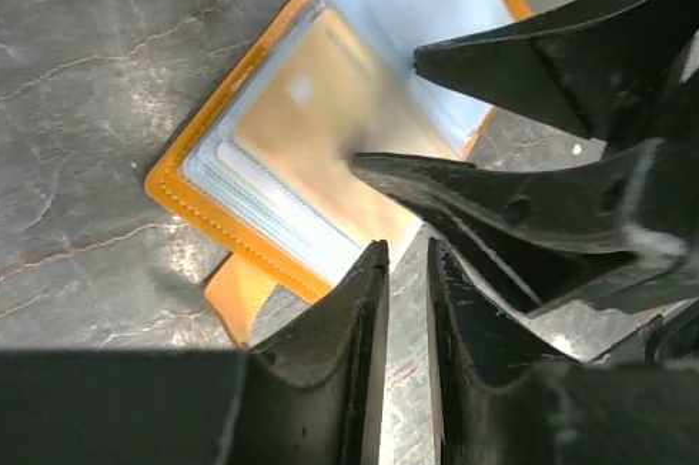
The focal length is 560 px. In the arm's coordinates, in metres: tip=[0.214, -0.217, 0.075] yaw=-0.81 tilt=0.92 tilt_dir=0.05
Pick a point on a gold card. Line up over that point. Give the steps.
Gold card: pixel (334, 104)
Where the gripper would land: (288, 211)
Offset right in the picture ≈ 0.019 m
Offset up in the picture ≈ 0.036 m
Picture right, in the arm's axes = (cos(yaw), sin(yaw)) = (cos(-0.81), sin(-0.81)) = (0.689, -0.724)
Picture up, in the arm's axes = (-sin(yaw), cos(yaw)) = (0.724, 0.689)
Move = offset right × picture right + offset up × picture up = 0.019 × (0.689, -0.724) + 0.036 × (0.724, 0.689) = (0.039, 0.011) m
Target = tip + move = (0.214, -0.217) + (0.039, 0.011) = (0.253, -0.206) m
Length of the move = √(0.039² + 0.011²) = 0.041 m
Lined up already (within 0.02 m)? 0.041 ≥ 0.02, so no
